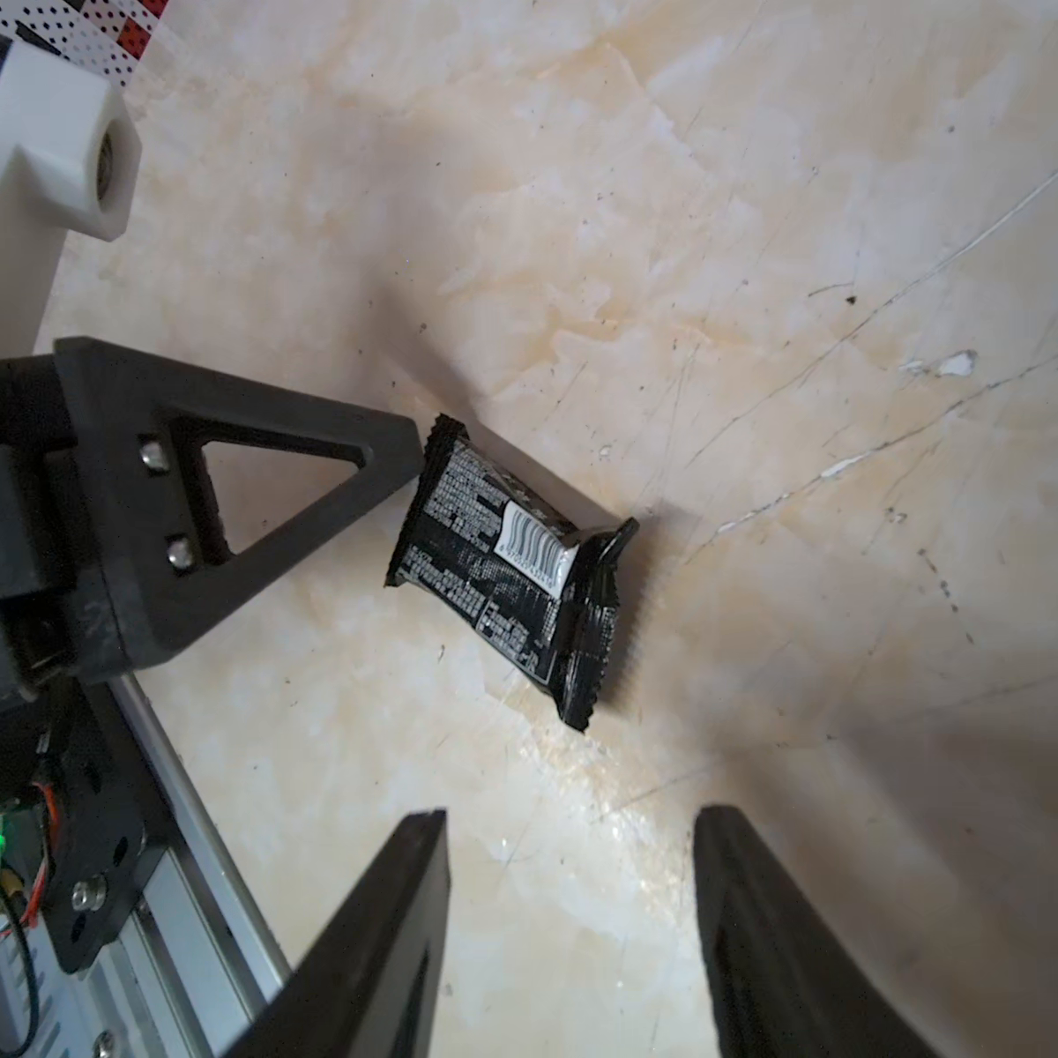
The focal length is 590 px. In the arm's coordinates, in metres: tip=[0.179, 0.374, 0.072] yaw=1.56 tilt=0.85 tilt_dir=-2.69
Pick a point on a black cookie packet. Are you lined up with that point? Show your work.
Black cookie packet: pixel (489, 548)
Going straight down, the gripper lands at: (677, 803)
Gap right in the image ~ -0.044 m
Gap up in the image ~ 0.061 m
Image right, in the arm's axes = (cos(yaw), sin(yaw)) = (cos(1.56), sin(1.56)) = (0.011, 1.000)
Image up, in the arm's axes = (-sin(yaw), cos(yaw)) = (-1.000, 0.011)
Move = gap right * image right + gap up * image up = -0.044 * (0.011, 1.000) + 0.061 * (-1.000, 0.011) = (-0.061, -0.043) m
Goal = tip + move = (0.179, 0.374) + (-0.061, -0.043) = (0.118, 0.331) m
Length of the move = sqrt((-0.061)**2 + (-0.043)**2) = 0.075 m
Lined up (within 0.02 m)? 0.075 >= 0.02, so no
